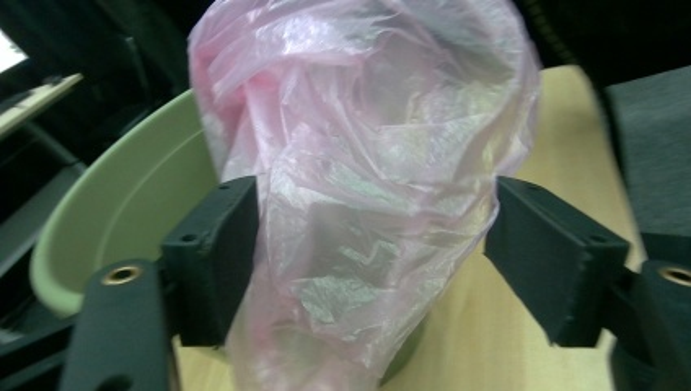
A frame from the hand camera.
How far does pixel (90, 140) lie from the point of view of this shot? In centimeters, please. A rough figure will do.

182 centimetres.

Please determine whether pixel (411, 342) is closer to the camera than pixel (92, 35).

Yes.

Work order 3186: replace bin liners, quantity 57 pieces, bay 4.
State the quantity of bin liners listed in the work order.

The work order lists 57 pieces.

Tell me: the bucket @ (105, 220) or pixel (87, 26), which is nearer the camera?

The bucket @ (105, 220).

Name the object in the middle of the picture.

A crumpled plastic bag

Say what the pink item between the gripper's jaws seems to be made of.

Thin, translucent plastic

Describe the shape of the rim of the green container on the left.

Rounded, curved

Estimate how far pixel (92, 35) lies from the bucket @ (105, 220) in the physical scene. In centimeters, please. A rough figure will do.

248 centimetres.

